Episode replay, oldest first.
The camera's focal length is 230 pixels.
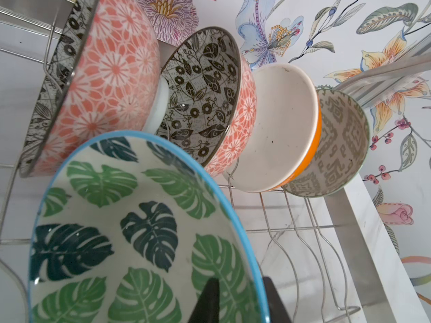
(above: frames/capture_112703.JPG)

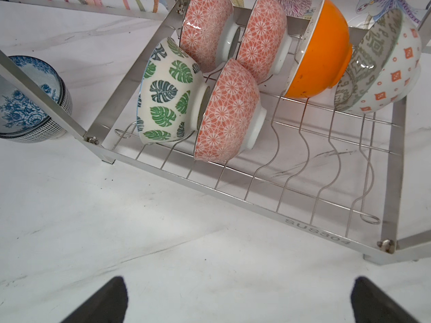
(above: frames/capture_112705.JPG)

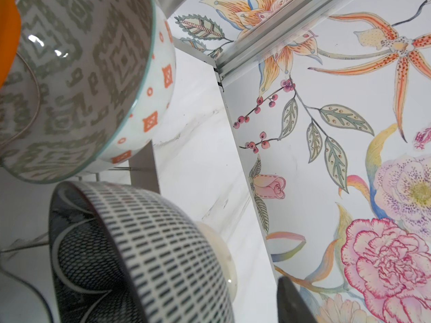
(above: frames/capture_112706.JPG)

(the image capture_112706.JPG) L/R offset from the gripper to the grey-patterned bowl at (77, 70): Left by 11 cm.
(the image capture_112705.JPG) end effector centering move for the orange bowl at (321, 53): Right by 9 cm and up by 7 cm.
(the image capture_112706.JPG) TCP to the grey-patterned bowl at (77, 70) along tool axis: 11 cm.
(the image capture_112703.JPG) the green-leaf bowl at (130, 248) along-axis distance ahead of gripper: 3 cm.
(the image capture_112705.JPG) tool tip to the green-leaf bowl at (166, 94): 19 cm.
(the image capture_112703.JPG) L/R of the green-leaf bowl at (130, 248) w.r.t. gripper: Left.
